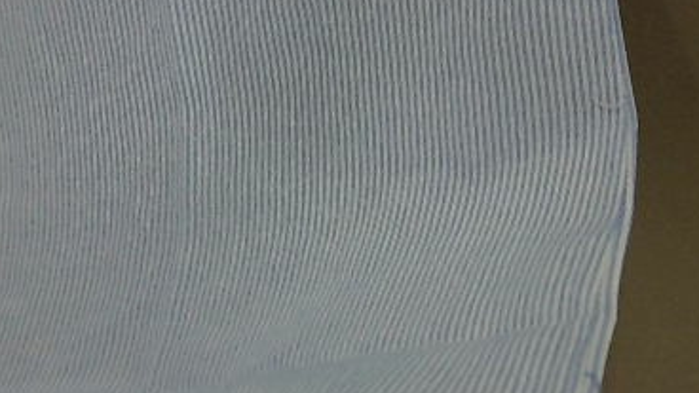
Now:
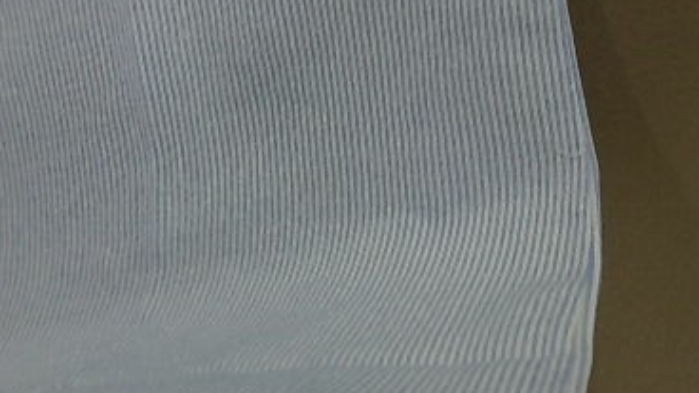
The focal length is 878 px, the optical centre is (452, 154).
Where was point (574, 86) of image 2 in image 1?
[616, 39]
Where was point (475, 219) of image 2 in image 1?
[511, 173]
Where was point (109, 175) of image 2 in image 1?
[138, 124]
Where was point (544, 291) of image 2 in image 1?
[581, 246]
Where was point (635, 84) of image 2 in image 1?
[678, 38]
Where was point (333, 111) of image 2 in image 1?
[368, 61]
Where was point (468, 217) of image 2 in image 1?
[503, 171]
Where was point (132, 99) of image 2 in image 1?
[163, 47]
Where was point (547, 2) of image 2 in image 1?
out of view
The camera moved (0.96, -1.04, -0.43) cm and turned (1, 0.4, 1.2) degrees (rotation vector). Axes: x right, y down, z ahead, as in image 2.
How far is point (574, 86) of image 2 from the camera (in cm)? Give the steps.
In image 1: (616, 39)
Lens distortion: small
Corrected for the turn = (616, 39) rotated by (-1, -0.4, -1.2) degrees = (607, 51)
Shift in y = 51 - 86 = -35 px
Pixels from centre = 51 - 154 = -103 px
Depth = (focal length · move down - pixels from centre · move ahead) / shift = (878 · (-1.04) - (-103) · (-0.43)) / (-35) = (-913.12 - 44.29) / (-35) = -957.41 / (-35) = 27.4 cm
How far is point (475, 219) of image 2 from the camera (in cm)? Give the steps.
In image 1: (511, 173)
Lens distortion: small
Corrected for the turn = (511, 173) rotated by (-1, -0.4, -1.2) degrees = (505, 187)
Shift in y = 187 - 219 = -32 px
Pixels from centre = 187 - 154 = 33 px
Depth = (focal length · move down - pixels from centre · move ahead) / shift = (878 · (-1.04) - 33 · (-0.43)) / (-32) = (-913.12 - (-14.19)) / (-32) = -898.93 / (-32) = 28.1 cm
